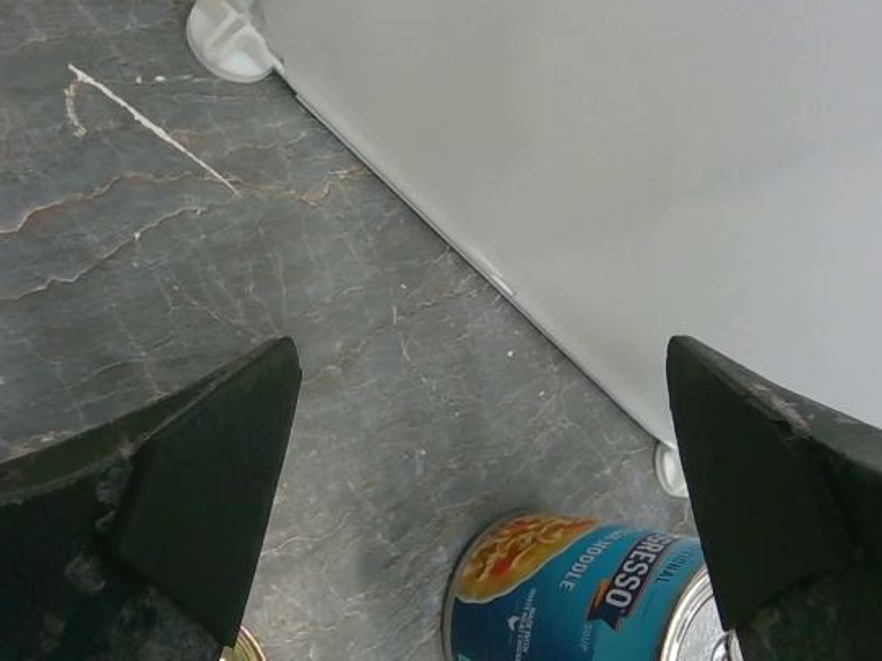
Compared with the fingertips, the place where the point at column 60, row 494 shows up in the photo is lower.
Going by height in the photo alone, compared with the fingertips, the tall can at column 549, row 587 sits lower.
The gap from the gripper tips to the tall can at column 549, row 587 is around 4.6 in.
